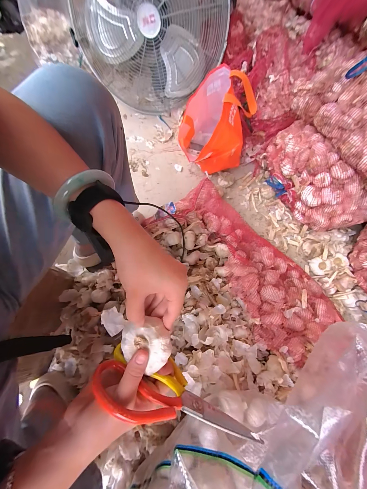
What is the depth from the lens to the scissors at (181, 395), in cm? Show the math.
Opposite edges: (92, 392), (260, 438)
Real size parallel to the image plane ≈ 20.1 cm
Size in pixels = √((260 − 92)² + (438 − 392)²) = 174 px
Focal length ≈ 190 px
Distance from the camera = focal length × real size / size in pixels = 190 × 20.1 / 174 = 21.9 cm
